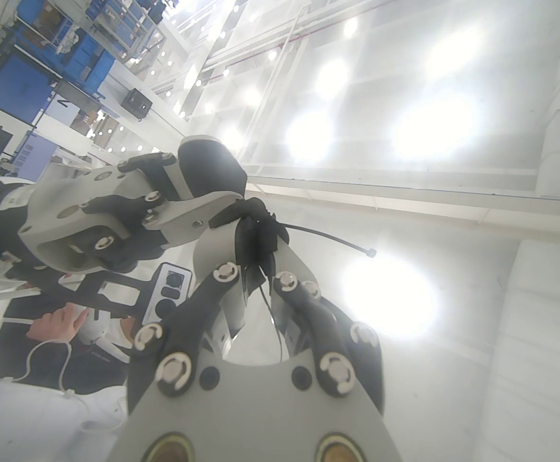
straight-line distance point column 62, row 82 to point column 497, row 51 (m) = 9.96
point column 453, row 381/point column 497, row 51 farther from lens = point column 497, row 51
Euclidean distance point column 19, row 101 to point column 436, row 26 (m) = 10.40
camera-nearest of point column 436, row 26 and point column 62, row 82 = point column 62, row 82
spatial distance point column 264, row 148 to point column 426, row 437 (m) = 8.77
